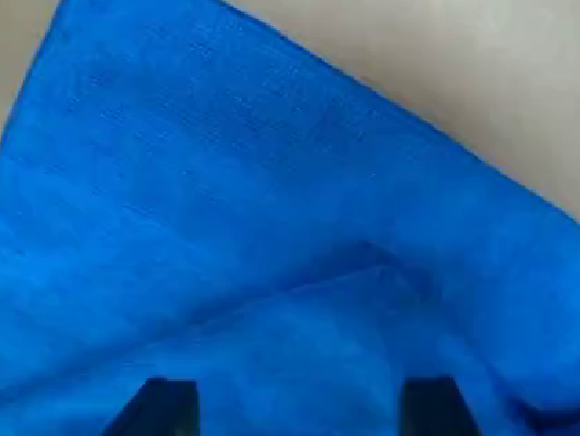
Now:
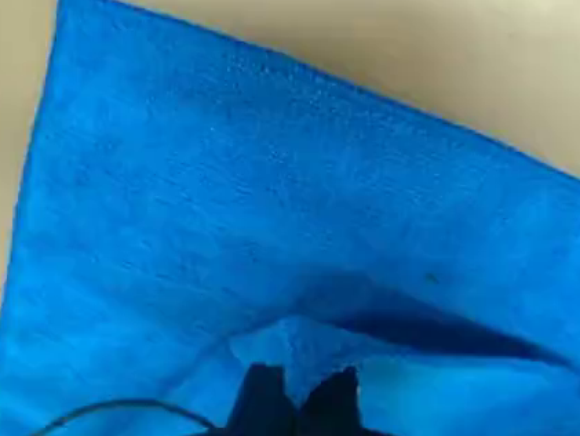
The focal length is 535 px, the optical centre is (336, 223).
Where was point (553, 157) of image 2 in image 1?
[489, 156]
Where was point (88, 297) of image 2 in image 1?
[57, 219]
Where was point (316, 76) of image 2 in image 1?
[295, 49]
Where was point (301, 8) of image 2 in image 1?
out of view
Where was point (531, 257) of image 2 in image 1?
[459, 243]
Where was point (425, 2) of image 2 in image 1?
[397, 0]
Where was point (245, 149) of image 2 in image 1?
[223, 104]
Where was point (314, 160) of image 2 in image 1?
[282, 123]
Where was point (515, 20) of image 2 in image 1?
[471, 29]
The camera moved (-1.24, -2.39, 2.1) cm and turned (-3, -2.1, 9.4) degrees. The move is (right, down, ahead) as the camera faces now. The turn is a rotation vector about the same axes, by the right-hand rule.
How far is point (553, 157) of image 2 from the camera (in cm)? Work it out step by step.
In image 1: (489, 156)
Lens distortion: small
Corrected for the turn = (489, 156) rotated by (3, 2.1, -9.4) degrees = (496, 100)
Disparity in x = 496 - 553 = -57 px
Pixels from centre = 496 - 336 = 160 px
Depth = (focal length · move right - pixels from centre · move ahead) / disparity = (535 · (-1.24) - 160 · 2.1) / (-57) = (-663.4 - 336) / (-57) = -999.4 / (-57) = 17.5 cm
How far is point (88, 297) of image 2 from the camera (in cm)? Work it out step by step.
In image 1: (57, 219)
Lens distortion: small
Corrected for the turn = (57, 219) rotated by (3, 2.1, -9.4) degrees = (82, 235)
Disparity in y = 235 - 297 = -62 px
Pixels from centre = 235 - 223 = 12 px
Depth = (focal length · move down - pixels from centre · move ahead) / disparity = (535 · (-2.39) - 12 · 2.1) / (-62) = (-1278.65 - 25.2) / (-62) = -1303.85 / (-62) = 21.0 cm
